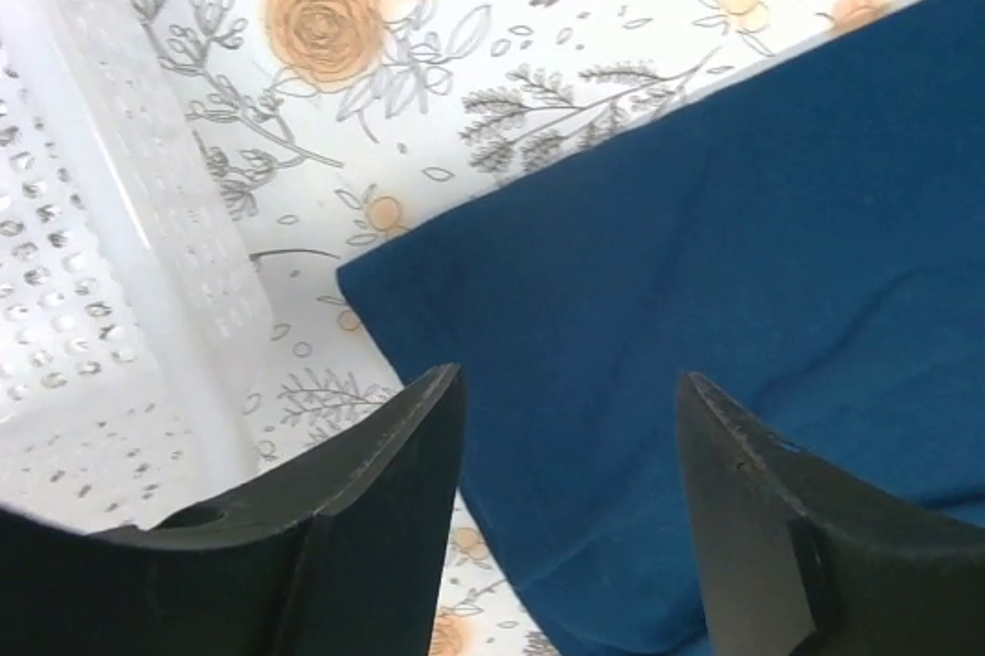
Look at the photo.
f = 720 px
Which way must you shift to be aligned with the white basket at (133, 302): left or right?
Left
